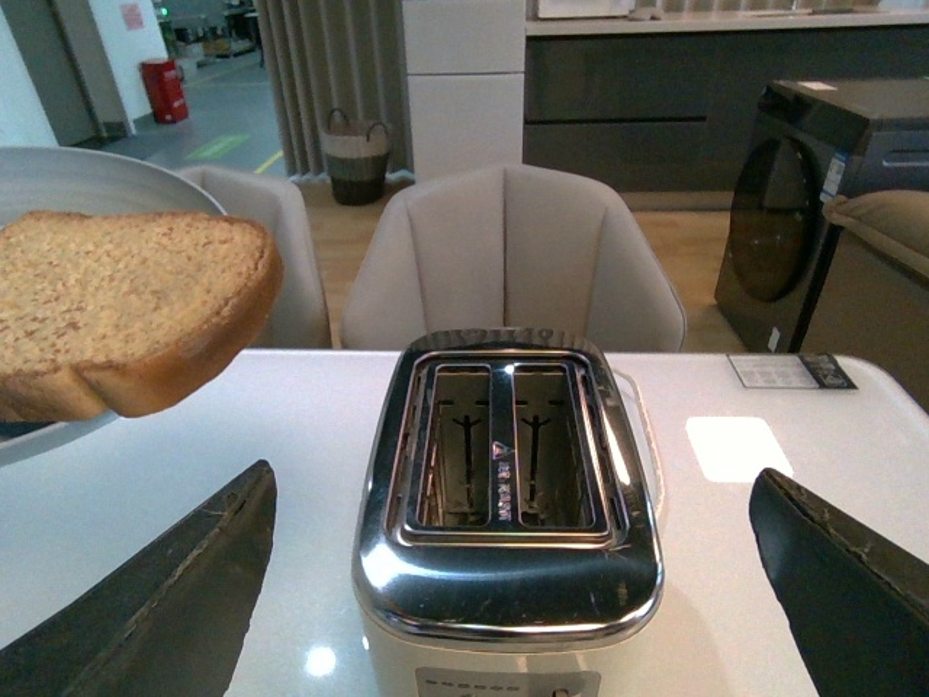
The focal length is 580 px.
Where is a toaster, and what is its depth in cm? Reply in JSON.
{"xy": [508, 572], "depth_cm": 27.0}
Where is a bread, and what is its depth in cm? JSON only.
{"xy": [127, 311], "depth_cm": 19.7}
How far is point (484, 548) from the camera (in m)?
0.281
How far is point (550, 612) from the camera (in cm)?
25.5
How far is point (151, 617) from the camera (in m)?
0.066
